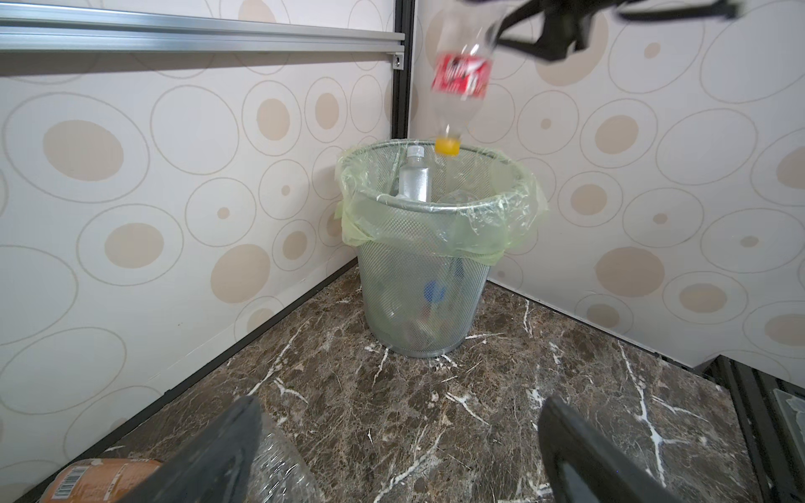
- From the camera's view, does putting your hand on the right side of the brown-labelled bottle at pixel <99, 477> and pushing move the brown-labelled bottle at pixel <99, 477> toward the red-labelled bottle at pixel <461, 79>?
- No
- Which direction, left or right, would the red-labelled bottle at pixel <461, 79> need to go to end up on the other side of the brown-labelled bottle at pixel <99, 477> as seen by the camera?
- Left
